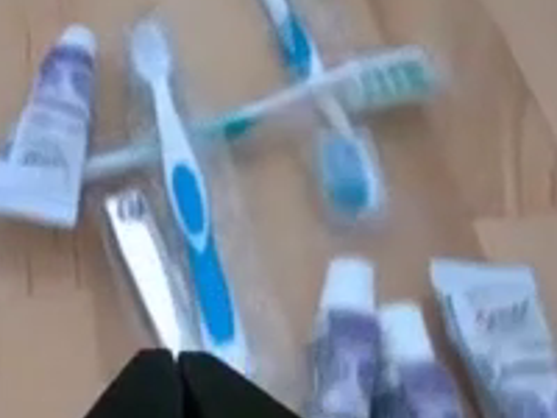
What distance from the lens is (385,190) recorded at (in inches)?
13.60

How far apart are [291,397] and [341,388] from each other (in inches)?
0.98

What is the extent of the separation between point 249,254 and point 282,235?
15mm

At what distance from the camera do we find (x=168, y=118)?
329 mm

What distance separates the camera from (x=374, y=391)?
0.896 feet

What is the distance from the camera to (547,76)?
39.5 cm

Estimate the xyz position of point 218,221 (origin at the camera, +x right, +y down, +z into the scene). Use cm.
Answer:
(-2.2, 0.4, 31.7)

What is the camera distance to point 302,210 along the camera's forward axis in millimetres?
335

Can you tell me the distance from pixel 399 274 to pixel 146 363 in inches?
9.13

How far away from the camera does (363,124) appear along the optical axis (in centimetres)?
35.5

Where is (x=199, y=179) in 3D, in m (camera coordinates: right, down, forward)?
(-0.029, -0.010, 0.316)

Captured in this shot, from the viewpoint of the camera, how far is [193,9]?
15.43 inches

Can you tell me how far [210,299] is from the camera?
0.952ft

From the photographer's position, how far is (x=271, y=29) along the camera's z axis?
1.281ft

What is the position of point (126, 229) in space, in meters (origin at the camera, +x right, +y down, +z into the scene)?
(-0.052, 0.007, 0.303)

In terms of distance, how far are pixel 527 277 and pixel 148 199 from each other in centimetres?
12.9

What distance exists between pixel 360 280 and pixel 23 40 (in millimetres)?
178
